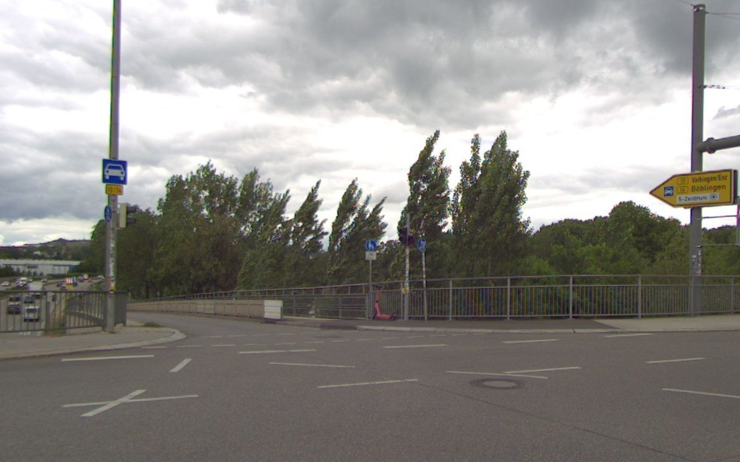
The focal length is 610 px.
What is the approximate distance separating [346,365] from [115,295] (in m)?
9.82

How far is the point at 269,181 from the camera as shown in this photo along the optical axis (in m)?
80.2

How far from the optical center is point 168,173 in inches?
3088

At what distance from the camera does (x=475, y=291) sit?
20.4 meters

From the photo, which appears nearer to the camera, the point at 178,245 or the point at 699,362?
the point at 699,362

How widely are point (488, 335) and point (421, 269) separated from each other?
654 cm

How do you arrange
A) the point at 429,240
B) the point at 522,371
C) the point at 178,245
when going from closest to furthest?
1. the point at 522,371
2. the point at 429,240
3. the point at 178,245

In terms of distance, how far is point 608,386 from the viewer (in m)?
7.96

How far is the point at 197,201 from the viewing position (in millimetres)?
70633

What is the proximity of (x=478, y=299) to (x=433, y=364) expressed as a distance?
10.6 meters

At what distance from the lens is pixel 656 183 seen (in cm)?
2175

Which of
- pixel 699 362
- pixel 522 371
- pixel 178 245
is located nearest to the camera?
pixel 522 371

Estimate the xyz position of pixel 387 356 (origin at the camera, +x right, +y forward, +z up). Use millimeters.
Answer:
(294, 10638, -2119)

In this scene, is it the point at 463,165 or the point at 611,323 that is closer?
the point at 611,323

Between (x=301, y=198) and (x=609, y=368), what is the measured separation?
1100 inches

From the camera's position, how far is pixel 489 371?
9.09 meters

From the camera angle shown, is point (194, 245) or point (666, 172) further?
point (194, 245)

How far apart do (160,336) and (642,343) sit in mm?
10419

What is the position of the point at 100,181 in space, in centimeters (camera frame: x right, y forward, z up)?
(-667, 1530, 119)

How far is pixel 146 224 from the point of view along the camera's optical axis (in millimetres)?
76882

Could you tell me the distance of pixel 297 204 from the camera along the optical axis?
35848mm

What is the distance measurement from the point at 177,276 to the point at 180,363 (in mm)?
53834

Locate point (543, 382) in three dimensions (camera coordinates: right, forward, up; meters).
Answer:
(2.34, 8.21, -1.97)
